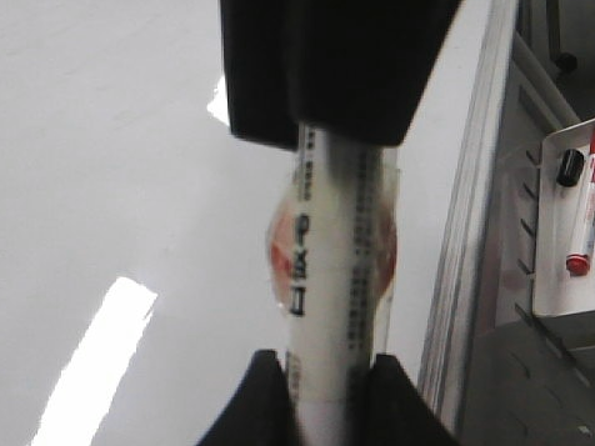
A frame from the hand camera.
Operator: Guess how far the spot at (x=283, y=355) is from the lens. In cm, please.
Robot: around 26.7 centimeters
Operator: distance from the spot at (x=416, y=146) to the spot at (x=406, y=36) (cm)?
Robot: around 26.0 centimeters
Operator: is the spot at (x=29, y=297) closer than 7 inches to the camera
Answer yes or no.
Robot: no
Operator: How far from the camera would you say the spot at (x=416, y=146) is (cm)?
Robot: around 35.4 centimeters
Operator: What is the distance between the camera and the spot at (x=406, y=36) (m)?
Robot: around 0.099 meters
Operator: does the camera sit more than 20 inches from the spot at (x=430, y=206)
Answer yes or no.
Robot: no
